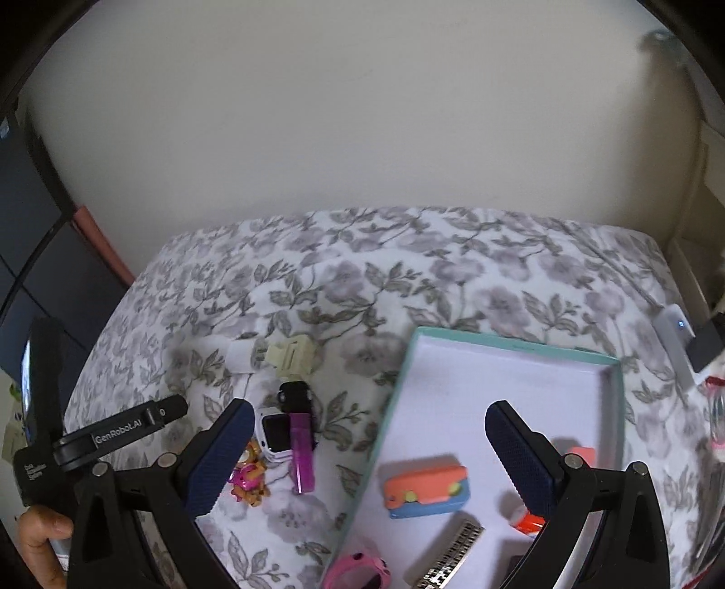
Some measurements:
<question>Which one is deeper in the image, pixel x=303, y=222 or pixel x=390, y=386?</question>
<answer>pixel x=303, y=222</answer>
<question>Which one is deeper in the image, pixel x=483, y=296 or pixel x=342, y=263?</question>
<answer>pixel x=342, y=263</answer>
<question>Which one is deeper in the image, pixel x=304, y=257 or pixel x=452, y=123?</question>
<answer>pixel x=304, y=257</answer>
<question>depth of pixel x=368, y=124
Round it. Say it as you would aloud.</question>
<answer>thirty-seven centimetres</answer>
